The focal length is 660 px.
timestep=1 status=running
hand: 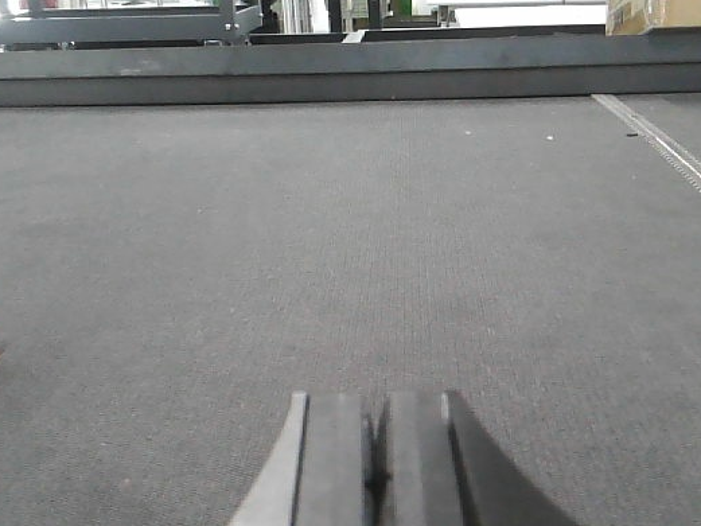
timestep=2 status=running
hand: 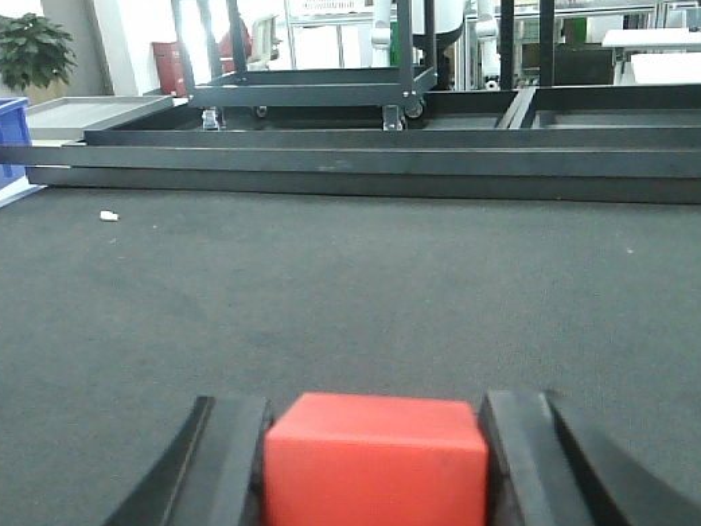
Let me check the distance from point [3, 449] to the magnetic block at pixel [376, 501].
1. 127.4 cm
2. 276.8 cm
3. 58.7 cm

3

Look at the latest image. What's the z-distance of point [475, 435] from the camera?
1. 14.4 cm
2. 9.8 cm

2

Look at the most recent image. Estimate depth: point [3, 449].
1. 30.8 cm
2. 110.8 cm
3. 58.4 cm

3

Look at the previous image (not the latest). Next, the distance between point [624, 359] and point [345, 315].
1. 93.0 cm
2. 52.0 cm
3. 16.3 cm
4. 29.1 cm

3

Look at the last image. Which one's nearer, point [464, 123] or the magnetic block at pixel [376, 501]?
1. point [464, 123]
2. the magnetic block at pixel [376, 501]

2

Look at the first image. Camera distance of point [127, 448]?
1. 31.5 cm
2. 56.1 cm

1

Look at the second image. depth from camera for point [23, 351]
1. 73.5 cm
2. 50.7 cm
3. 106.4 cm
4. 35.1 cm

1

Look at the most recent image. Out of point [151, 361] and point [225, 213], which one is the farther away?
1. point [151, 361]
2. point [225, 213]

2

